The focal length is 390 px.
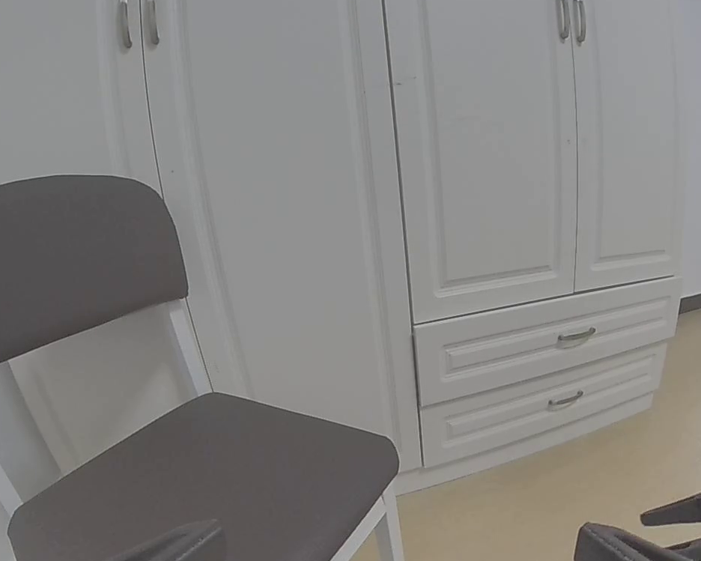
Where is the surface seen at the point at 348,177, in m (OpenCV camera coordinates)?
(-0.005, -0.176, 0.666)

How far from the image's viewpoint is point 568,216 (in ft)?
2.487

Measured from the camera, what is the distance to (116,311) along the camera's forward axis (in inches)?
19.93

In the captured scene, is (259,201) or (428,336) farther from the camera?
(428,336)

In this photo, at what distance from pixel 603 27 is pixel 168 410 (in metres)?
1.190

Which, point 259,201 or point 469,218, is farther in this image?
point 469,218

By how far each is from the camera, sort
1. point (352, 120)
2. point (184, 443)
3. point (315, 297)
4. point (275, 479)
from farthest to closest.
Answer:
1. point (315, 297)
2. point (352, 120)
3. point (184, 443)
4. point (275, 479)

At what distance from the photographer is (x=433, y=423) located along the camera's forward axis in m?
0.806

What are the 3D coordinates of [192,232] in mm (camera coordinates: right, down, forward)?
(-262, -83, 638)

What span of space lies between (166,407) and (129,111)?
1.703 ft

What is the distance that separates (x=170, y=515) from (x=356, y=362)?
0.458 meters

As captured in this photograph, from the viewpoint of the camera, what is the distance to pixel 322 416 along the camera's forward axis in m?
0.751

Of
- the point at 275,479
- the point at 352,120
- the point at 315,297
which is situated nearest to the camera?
the point at 275,479

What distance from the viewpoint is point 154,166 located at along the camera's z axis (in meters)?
0.603

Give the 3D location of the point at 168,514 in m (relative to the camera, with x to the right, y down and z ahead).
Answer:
(-0.193, 0.230, 0.338)

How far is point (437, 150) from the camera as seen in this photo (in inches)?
26.83

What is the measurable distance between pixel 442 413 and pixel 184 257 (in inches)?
23.86

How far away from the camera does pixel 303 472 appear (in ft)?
1.250

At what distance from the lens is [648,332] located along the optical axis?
861mm

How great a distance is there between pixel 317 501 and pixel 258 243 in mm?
443

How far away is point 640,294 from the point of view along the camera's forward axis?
0.827 m

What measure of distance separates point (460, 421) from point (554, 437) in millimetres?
326

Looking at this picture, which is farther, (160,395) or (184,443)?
(160,395)
